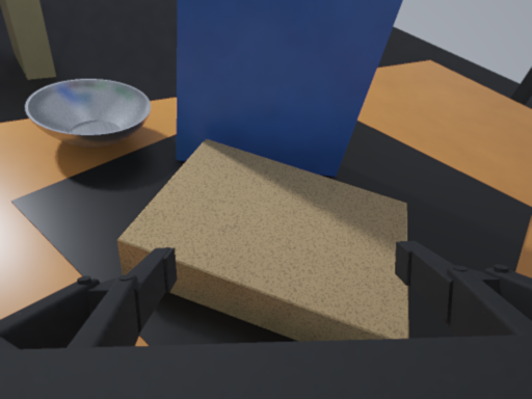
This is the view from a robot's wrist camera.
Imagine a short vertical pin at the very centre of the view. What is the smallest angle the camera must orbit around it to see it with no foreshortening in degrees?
41°
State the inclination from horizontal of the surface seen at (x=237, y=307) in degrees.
90°
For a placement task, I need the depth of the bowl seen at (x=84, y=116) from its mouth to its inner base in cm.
3 cm
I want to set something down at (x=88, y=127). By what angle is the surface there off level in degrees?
0°
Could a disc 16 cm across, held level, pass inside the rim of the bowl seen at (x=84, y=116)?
no
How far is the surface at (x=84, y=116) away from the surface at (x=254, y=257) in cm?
23 cm
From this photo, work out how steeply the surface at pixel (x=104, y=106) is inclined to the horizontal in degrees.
41°
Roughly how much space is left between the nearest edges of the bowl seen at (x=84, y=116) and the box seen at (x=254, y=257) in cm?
6 cm
